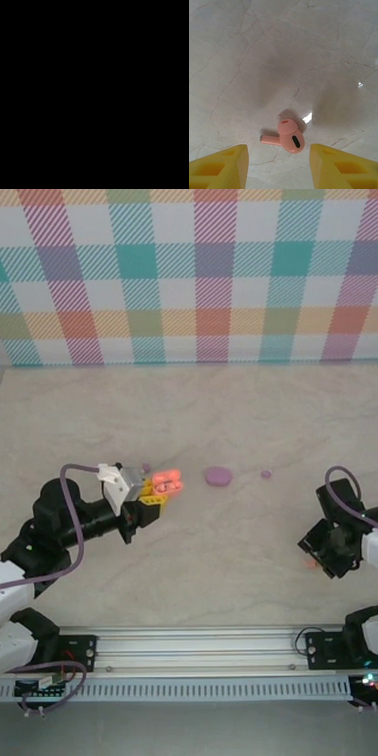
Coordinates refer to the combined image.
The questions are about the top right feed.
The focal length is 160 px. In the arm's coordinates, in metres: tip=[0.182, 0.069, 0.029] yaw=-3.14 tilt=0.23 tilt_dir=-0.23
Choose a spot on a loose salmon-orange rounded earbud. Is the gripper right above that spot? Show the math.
Loose salmon-orange rounded earbud: at (288, 138)
Spot straight below the gripper: (282, 139)
Offset right in the picture ≈ 0.005 m
Offset up in the picture ≈ 0.001 m
Picture right, in the arm's axes = (cos(yaw), sin(yaw)) = (cos(-3.14), sin(-3.14)) = (-1.000, -0.002)
Picture up, in the arm's axes = (-sin(yaw), cos(yaw)) = (0.002, -1.000)
Move = offset right × picture right + offset up × picture up = 0.005 × (-1.000, -0.002) + 0.001 × (0.002, -1.000) = (-0.005, -0.001) m
Target = tip + move = (0.182, 0.069) + (-0.005, -0.001) = (0.177, 0.068) m
Distance to move = √((-0.005)² + (-0.001)²) = 0.005 m
Lined up (within 0.02 m)? 0.005 < 0.02, so yes
